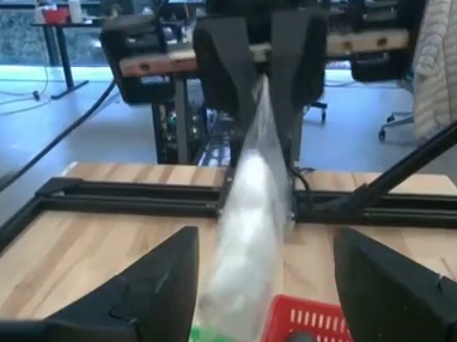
Question: fingertips to the red basket @ (297, 315), forward component along the gripper's pointing direction only (centimeters)?
Answer: 22.3 centimeters

Question: For the fingers to point straight at the red basket @ (297, 315), how much horizontal and vertical travel is needed (centimeters)?
Answer: right 5.0 centimeters and down 21.0 centimeters

